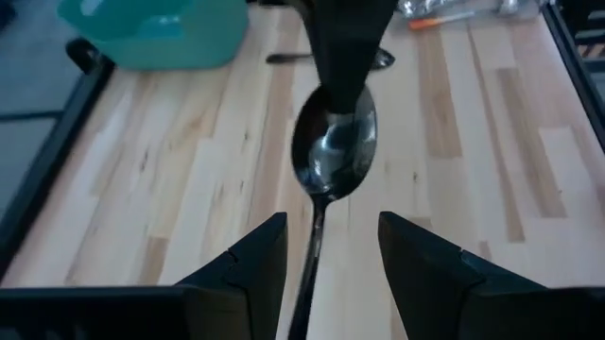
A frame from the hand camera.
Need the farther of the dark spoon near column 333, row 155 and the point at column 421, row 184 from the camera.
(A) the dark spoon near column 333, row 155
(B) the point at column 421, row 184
B
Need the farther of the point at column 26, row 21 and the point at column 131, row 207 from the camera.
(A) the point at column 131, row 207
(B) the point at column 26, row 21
B
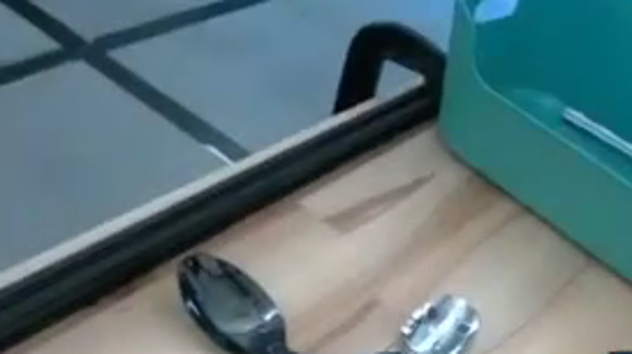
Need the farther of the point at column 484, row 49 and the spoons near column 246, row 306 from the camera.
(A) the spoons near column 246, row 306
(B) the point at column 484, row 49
B
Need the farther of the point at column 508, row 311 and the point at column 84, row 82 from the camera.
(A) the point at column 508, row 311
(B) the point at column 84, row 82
B
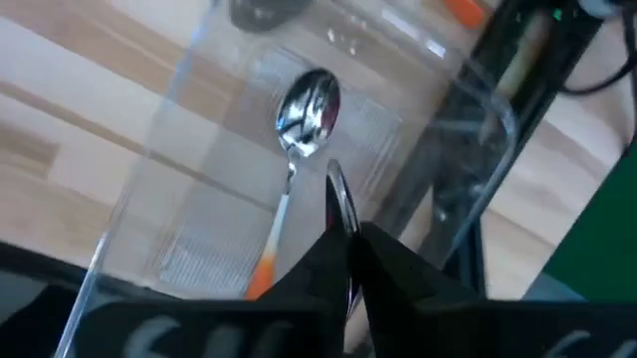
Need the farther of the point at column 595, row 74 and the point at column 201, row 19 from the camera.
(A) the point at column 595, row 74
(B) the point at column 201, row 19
A
